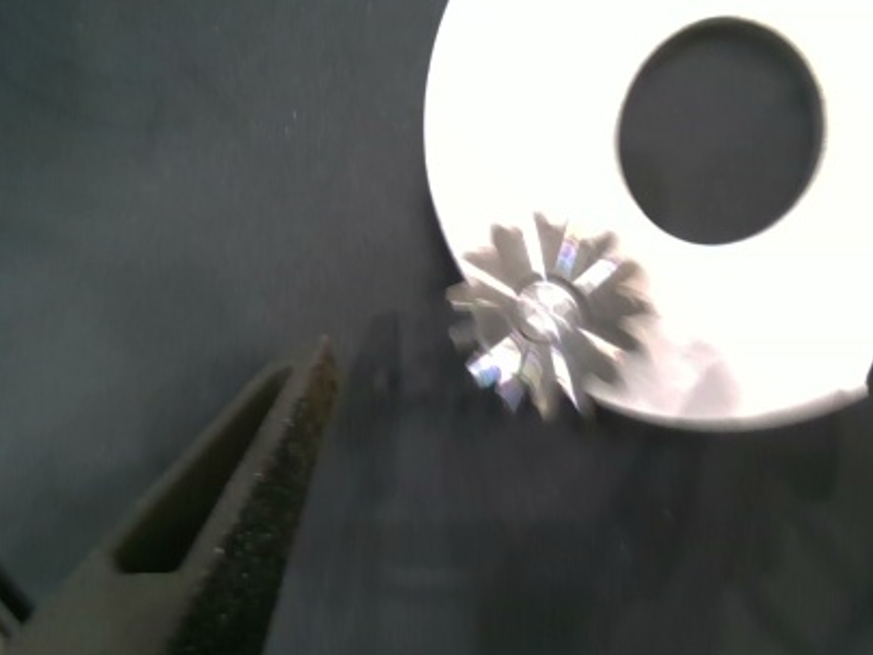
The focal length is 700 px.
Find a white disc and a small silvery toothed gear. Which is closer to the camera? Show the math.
White disc: at (781, 303), depth ≈ 16.6 cm
Small silvery toothed gear: at (552, 299), depth ≈ 14.1 cm
Compare the depths: 14.1 < 16.6
Answer: small silvery toothed gear
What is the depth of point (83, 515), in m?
0.202
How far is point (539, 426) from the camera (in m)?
0.187
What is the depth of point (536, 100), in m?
0.157
